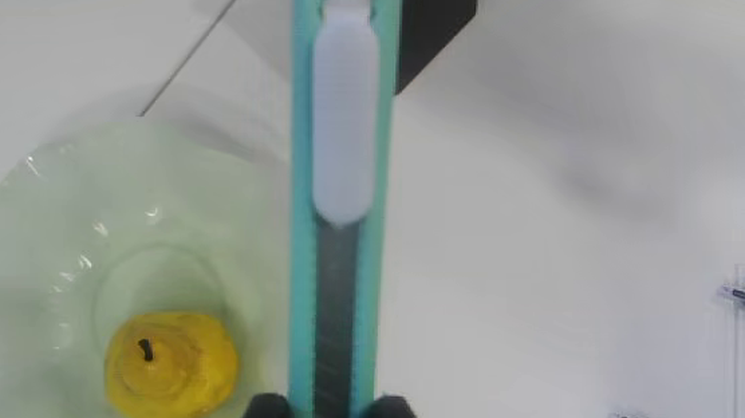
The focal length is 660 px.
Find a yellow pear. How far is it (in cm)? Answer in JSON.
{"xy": [172, 361], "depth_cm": 33.4}
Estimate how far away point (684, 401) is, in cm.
35.9
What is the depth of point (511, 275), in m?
0.384
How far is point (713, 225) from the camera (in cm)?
36.6
